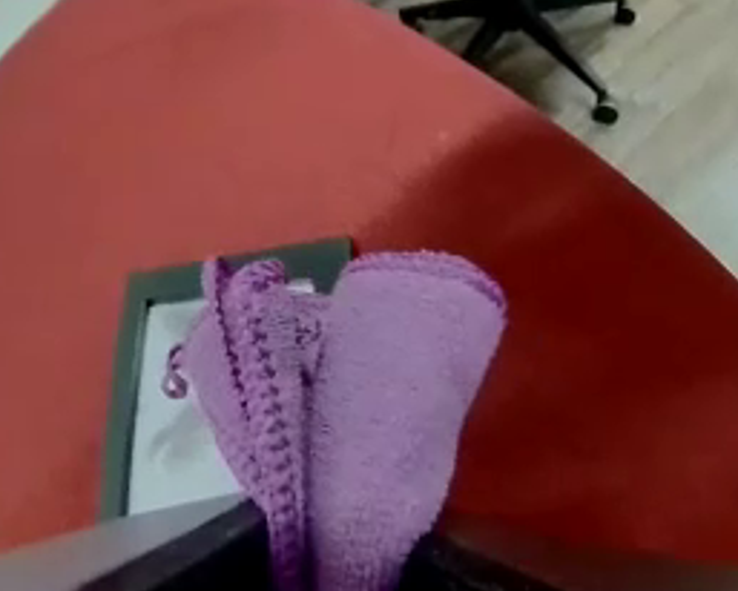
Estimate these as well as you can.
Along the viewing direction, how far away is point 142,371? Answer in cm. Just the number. 17.3
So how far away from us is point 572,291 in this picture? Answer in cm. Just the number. 14.6
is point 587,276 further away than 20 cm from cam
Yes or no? No.
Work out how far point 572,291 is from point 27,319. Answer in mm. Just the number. 296
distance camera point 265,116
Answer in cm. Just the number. 21.8
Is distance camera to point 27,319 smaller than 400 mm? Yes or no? Yes.
